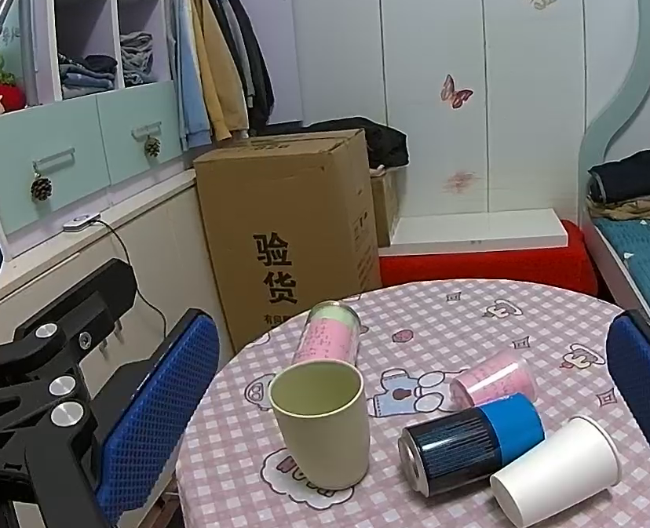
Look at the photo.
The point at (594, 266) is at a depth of 1.5 metres.
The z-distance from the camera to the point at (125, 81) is 1.3 metres.
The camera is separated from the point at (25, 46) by 0.9 metres.
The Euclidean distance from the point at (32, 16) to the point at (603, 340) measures 1.3 metres.
